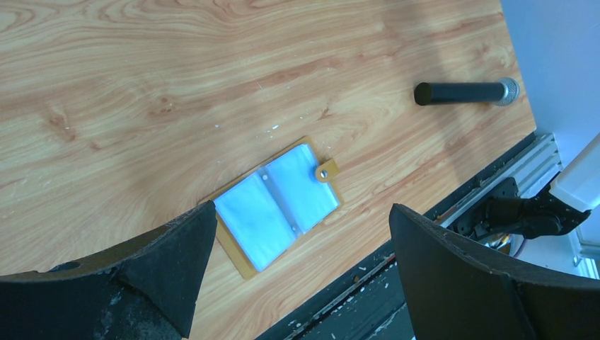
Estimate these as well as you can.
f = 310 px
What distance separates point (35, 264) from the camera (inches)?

10.2 in.

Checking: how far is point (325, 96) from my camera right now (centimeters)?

40.8 cm.

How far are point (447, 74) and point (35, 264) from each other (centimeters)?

60.5 cm.

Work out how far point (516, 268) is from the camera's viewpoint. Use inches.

3.0 in.

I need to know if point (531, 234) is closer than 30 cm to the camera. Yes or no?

No.

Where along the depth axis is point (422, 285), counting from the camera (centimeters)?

10.9 cm.

